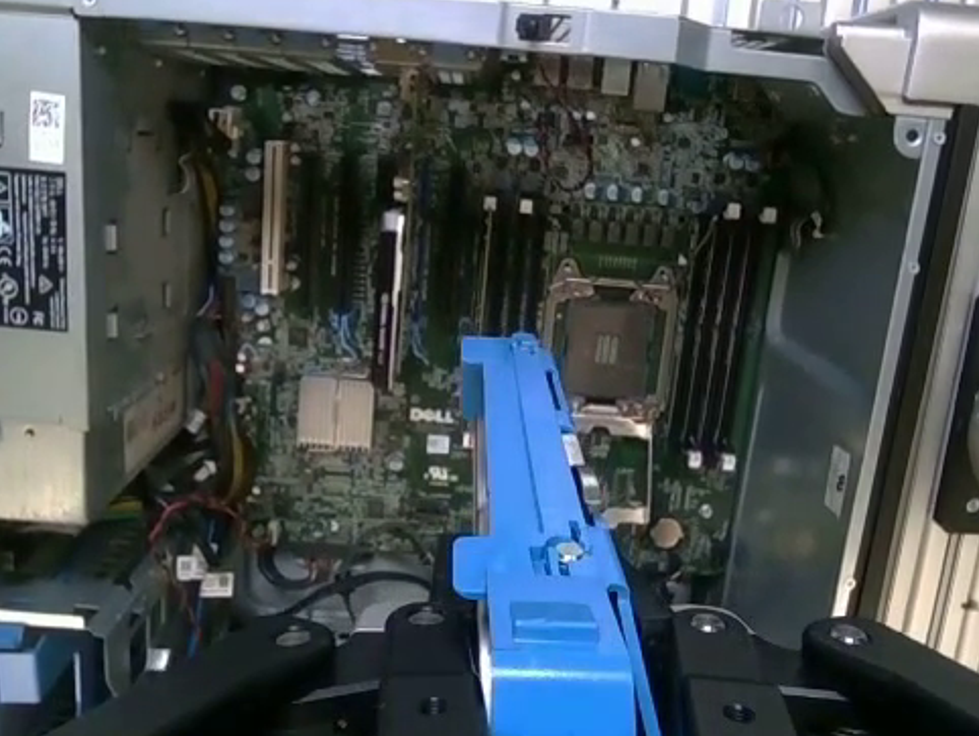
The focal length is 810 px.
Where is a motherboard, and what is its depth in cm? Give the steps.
Pixel: (555, 200)
Endpoints: (223, 286), (760, 326)
Span in the image = √((760 − 223)² + (326 − 286)²) = 538 px
Real span ≈ 32.0 cm
Depth = focal length × real span ÷ span in the image = 810 × 32.0 ÷ 538 = 48.2 cm
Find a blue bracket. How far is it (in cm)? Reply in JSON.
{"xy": [569, 682], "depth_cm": 10.2}
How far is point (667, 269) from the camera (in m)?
0.474
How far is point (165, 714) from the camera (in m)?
0.092
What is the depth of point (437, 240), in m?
0.468
